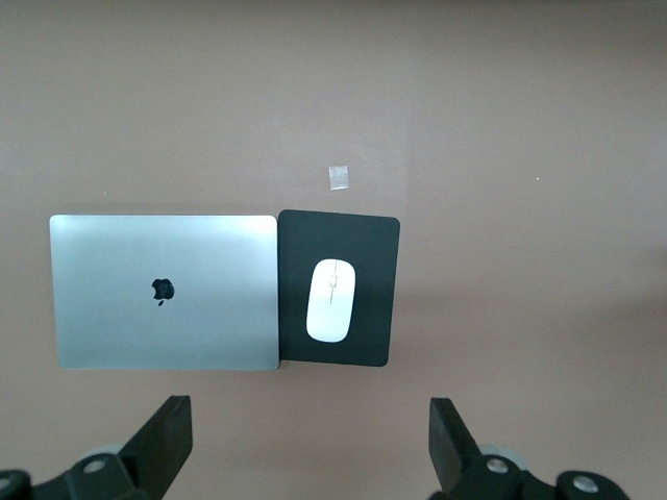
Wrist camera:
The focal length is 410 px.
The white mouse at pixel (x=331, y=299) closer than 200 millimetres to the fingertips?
no
